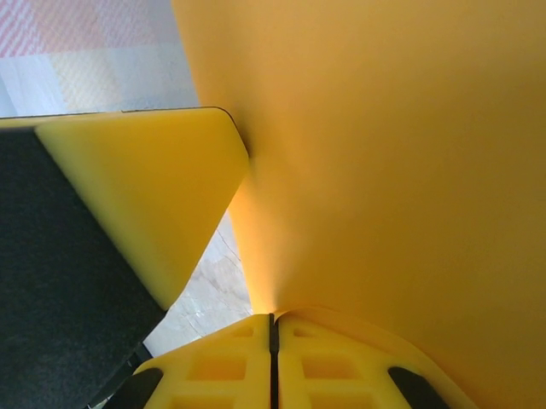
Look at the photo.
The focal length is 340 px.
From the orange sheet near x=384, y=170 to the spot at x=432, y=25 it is 2.2 centimetres.
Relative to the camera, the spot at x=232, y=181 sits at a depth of 7.4 centimetres.
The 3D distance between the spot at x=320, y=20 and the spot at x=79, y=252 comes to 5.2 centimetres.
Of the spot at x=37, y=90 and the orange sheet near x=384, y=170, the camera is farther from the spot at x=37, y=90.
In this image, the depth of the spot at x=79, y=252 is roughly 4.9 centimetres.
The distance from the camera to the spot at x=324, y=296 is 8.1 centimetres.
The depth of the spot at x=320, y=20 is 5.4 centimetres.
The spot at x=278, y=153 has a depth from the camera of 7.4 centimetres.
